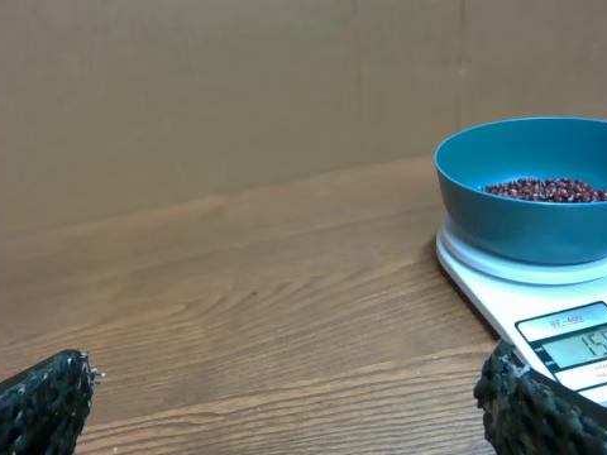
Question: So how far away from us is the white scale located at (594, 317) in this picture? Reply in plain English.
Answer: Estimated at 0.279 meters.

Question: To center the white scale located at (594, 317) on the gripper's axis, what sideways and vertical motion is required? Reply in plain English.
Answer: Move 0.208 meters to the right and 0.105 meters down.

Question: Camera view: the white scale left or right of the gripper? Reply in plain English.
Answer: Right, I think.

